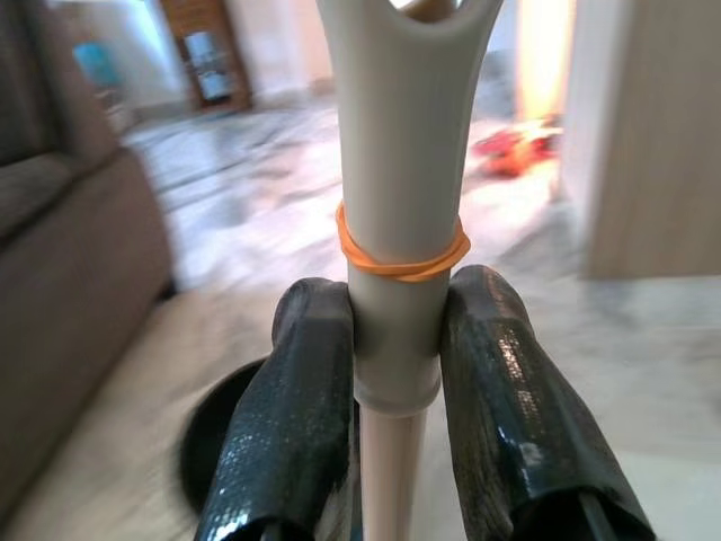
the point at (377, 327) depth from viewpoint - 3.6 inches.
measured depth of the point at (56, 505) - 36.2 inches.
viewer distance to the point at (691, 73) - 33.1 inches.
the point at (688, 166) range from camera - 36.3 inches.
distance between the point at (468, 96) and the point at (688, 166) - 42.8 inches.
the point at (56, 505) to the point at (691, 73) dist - 58.0 inches.
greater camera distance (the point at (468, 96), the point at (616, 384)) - The point at (616, 384).
